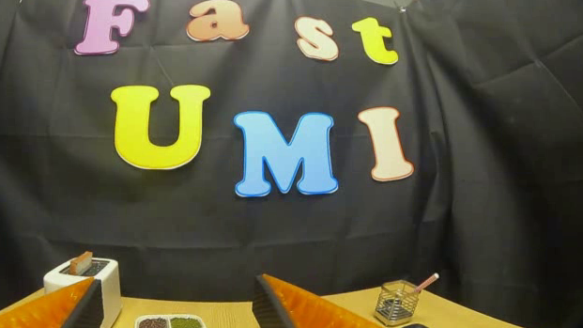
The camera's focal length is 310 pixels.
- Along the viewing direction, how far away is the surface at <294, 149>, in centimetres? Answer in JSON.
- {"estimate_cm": 103.6}
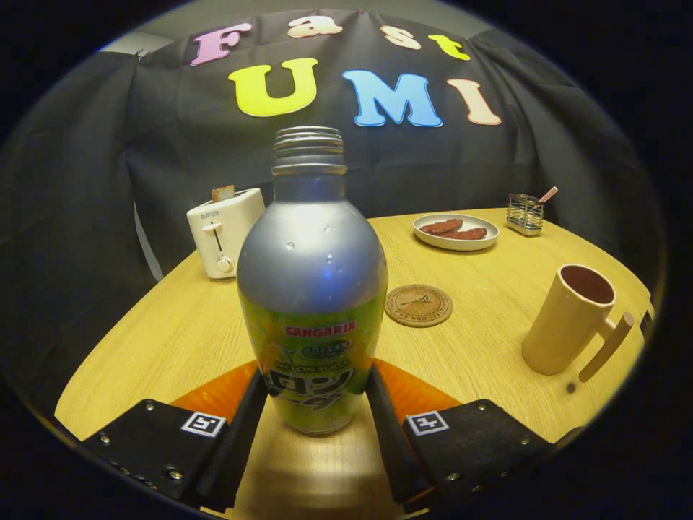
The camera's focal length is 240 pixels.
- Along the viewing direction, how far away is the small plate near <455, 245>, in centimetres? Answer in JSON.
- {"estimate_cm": 42.6}
